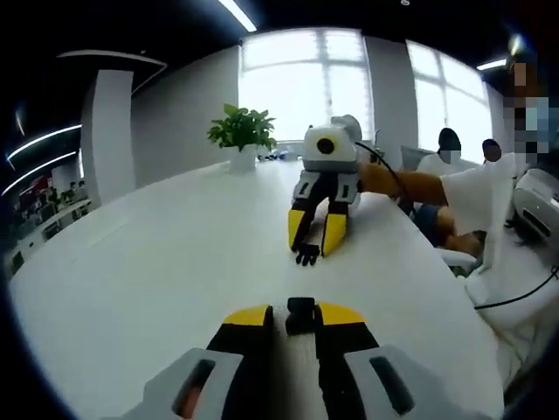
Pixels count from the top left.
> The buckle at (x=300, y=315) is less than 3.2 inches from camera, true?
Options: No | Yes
No
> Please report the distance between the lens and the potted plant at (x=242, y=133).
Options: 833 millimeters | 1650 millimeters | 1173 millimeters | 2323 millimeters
833 millimeters
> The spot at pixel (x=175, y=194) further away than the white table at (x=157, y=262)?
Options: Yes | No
Yes
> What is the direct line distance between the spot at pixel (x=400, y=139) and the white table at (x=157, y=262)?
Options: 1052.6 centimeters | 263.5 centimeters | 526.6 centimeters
263.5 centimeters
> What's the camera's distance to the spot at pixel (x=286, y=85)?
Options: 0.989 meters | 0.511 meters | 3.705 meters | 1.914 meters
1.914 meters
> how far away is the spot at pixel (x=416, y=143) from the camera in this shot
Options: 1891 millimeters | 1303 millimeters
1891 millimeters
